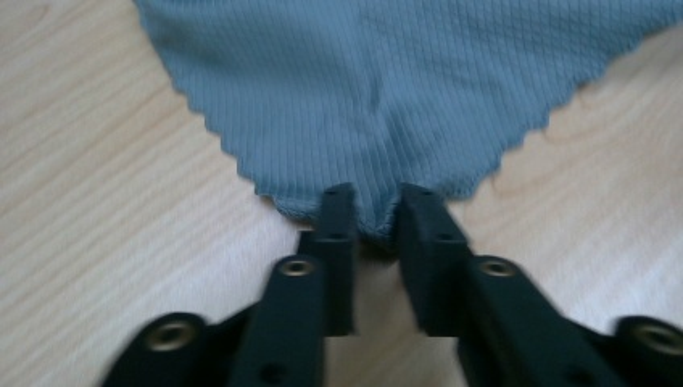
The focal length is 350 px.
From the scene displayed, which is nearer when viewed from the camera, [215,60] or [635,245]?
[635,245]

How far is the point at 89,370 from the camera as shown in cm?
10.5

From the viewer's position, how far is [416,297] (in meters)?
0.078

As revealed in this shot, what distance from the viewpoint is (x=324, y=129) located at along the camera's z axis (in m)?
0.117

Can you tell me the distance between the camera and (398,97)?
0.118m

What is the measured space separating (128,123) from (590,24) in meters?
0.176

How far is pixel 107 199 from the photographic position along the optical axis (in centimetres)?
12.9

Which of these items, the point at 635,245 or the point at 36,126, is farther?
the point at 36,126

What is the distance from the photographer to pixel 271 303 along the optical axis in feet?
0.197

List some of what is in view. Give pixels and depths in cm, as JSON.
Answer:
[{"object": "cloth", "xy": [387, 89], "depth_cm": 12.1}]

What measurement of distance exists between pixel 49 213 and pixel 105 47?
0.084 meters

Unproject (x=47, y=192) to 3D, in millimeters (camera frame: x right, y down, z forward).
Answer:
(-112, 0, 132)

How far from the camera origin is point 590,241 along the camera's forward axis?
10.7 centimetres

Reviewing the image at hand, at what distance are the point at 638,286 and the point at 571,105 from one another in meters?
0.064

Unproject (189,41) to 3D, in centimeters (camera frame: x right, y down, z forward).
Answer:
(-6.1, -6.1, 14.0)

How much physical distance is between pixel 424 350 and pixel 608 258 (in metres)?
0.062

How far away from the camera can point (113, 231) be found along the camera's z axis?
123mm

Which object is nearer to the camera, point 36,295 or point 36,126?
point 36,295
